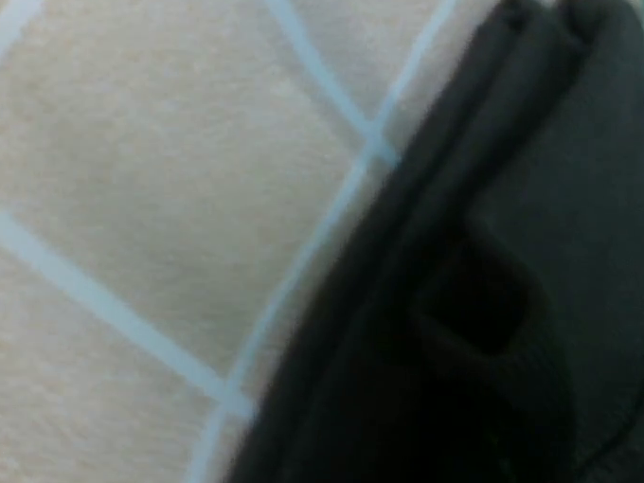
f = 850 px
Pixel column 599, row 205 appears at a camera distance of 130 mm.
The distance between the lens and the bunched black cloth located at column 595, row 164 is 128 mm.
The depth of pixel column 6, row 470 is 72 mm.
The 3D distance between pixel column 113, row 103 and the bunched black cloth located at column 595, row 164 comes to 78 mm.
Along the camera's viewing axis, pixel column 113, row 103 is 77 mm out.
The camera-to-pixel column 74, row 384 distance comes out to 76 mm.
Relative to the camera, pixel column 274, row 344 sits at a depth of 92 mm.
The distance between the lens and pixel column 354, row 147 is 98 mm.
